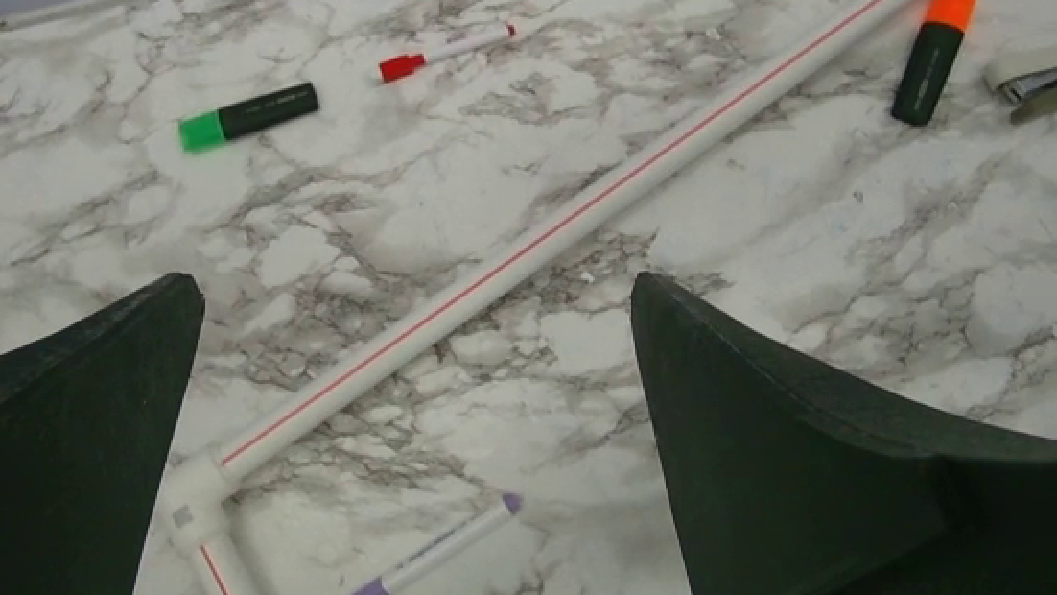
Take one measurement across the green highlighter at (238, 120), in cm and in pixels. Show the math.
Actual size ~ 10.5 cm
Endpoints: (180, 139), (315, 95)
Size in the image = sqrt((315 - 180)**2 + (139 - 95)**2) = 142 px
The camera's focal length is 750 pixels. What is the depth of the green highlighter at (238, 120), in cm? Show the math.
Distance from the camera = focal length * actual size / size in the image = 750 * 10.5 / 142 = 55.5 cm
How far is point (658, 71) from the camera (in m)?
0.54
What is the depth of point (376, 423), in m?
0.48
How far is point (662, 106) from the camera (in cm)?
52.8
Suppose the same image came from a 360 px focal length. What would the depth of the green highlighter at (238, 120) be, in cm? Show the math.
Distance from the camera = focal length * actual size / size in the image = 360 * 10.5 / 142 = 26.6 cm
